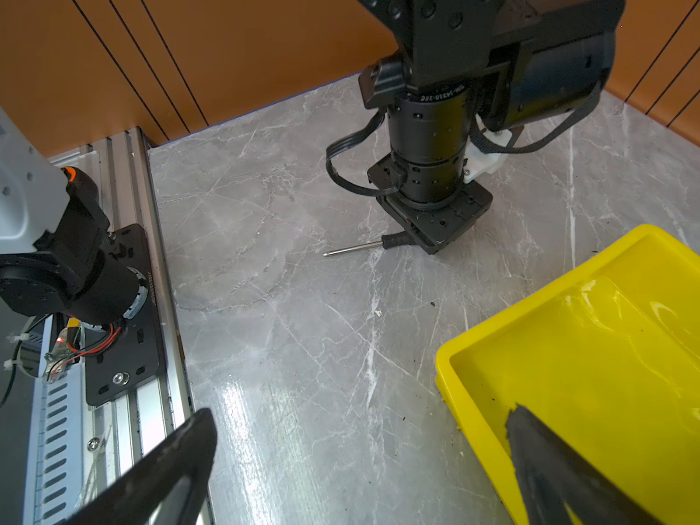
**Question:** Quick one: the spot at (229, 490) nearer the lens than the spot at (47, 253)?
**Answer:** no

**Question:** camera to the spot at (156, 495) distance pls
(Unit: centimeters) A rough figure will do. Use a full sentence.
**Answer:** The spot at (156, 495) has a depth from the camera of 7cm.

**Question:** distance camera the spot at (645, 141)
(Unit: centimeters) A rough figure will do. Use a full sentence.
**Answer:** The distance from the camera to the spot at (645, 141) is 40cm.

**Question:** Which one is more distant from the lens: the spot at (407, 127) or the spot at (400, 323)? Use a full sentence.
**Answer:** Of the spot at (407, 127) and the spot at (400, 323), the camera is farther from the spot at (400, 323).

